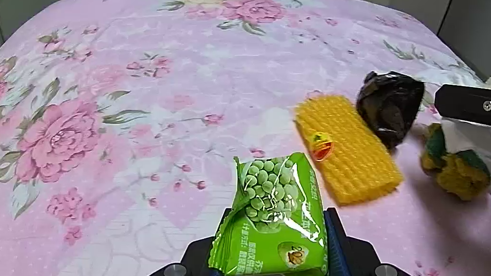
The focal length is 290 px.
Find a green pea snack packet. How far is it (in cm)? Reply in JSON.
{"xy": [275, 218], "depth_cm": 10.0}
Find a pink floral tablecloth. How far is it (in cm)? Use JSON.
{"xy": [97, 96], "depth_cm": 20.5}
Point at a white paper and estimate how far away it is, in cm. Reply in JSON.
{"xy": [475, 140], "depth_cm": 13.8}
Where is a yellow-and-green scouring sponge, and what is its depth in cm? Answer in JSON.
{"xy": [459, 171], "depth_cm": 16.3}
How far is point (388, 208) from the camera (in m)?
0.17
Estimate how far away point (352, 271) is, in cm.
7.4
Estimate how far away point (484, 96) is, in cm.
12.1
